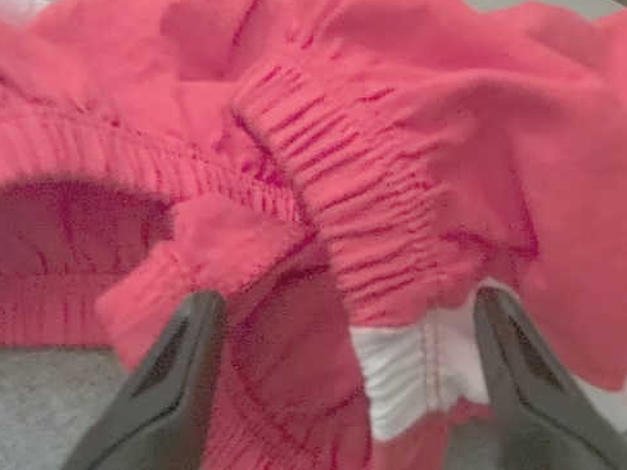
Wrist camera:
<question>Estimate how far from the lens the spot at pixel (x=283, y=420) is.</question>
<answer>129mm</answer>
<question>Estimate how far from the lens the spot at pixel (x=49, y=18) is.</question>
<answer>172mm</answer>
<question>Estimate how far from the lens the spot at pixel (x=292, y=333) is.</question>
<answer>127mm</answer>
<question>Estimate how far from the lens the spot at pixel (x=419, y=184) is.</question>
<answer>109mm</answer>
